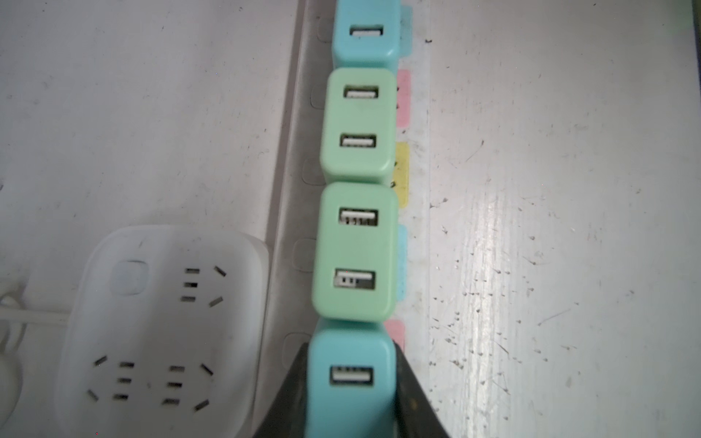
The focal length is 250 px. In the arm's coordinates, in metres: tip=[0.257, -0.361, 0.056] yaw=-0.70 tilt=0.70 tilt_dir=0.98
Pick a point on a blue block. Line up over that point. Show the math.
Blue block: at (349, 396)
Spot straight below the gripper: (347, 356)
Gap right in the picture: about 0.002 m
Gap up in the picture: about -0.002 m
Picture right, in the arm's axes = (cos(yaw), sin(yaw)) = (cos(-0.70), sin(-0.70)) = (0.765, -0.644)
Picture up, in the arm's axes = (-sin(yaw), cos(yaw)) = (0.644, 0.765)
Move = gap right * picture right + gap up * picture up = 0.002 * (0.765, -0.644) + (-0.002) * (0.644, 0.765) = (0.000, -0.003) m
Target = tip + move = (0.257, -0.361) + (0.000, -0.003) = (0.257, -0.364) m
Distance to move = sqrt(0.000^2 + (-0.003)^2) = 0.003 m
Lined up before the move (within 0.02 m)? 0.003 < 0.02, so yes
